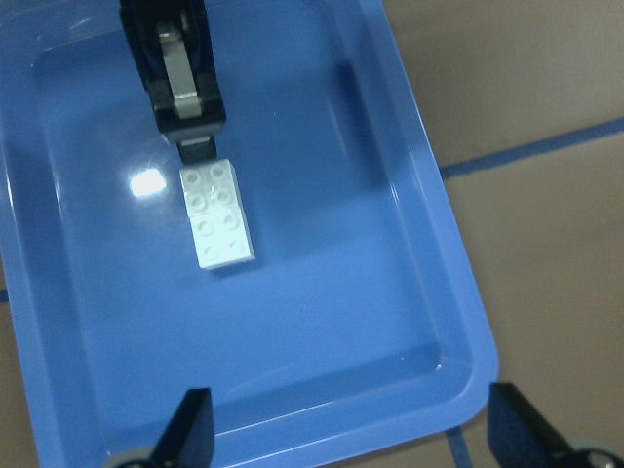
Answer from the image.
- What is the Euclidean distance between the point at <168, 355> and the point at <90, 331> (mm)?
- ~53 millimetres
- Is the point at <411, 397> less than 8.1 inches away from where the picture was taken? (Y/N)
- N.
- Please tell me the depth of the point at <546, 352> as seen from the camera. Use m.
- Its depth is about 0.282 metres.
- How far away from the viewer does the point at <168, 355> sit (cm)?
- Somewhere near 28.7 centimetres.
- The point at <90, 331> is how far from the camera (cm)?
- 29.1 centimetres.
